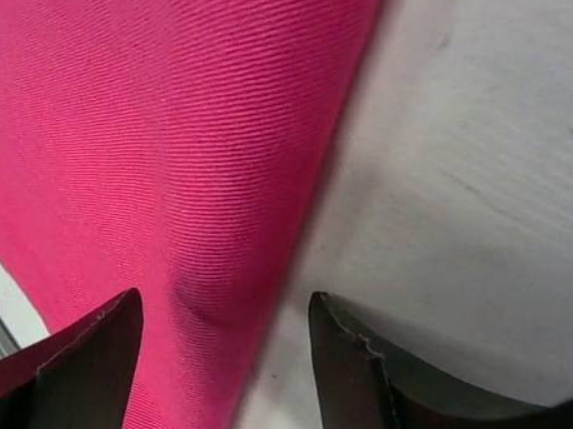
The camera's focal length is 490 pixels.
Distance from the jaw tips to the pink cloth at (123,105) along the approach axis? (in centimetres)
~6.1 centimetres

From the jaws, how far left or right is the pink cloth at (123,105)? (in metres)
0.036 metres to the left

